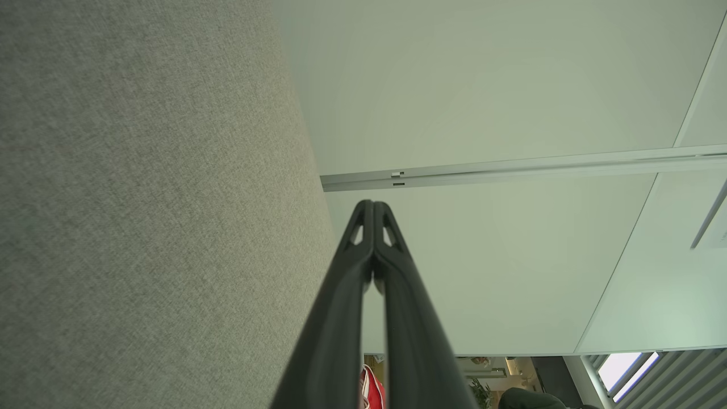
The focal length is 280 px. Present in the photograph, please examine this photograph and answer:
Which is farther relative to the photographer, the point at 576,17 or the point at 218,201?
the point at 576,17

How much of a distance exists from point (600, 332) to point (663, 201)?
1.795 ft

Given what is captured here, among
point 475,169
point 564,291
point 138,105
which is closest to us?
point 138,105

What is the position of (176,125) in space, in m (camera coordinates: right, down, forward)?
(-0.111, -0.051, 0.159)

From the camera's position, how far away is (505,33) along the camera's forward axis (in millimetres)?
495

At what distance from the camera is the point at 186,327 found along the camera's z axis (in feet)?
0.527

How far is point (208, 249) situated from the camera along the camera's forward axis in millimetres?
184

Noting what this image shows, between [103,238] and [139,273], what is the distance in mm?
25

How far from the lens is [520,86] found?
1.806 feet

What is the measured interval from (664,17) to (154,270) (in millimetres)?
826

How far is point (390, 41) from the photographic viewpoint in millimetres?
523

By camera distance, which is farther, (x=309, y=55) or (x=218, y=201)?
(x=309, y=55)

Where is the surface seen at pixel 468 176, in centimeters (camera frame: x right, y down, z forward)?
(26.1, -9.1, 69.4)

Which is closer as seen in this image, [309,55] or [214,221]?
[214,221]

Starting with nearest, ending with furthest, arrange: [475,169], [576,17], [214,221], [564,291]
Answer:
[214,221]
[576,17]
[475,169]
[564,291]

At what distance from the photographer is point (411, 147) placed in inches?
26.21

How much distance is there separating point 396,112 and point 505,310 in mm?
788

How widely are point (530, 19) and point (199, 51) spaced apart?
1.809 ft

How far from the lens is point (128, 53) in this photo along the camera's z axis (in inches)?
4.94

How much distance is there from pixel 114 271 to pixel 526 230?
2.783ft

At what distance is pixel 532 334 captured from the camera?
1.008m

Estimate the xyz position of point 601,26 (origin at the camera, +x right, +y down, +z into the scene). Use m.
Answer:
(0.421, -0.331, 0.470)

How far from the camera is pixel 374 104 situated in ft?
1.988
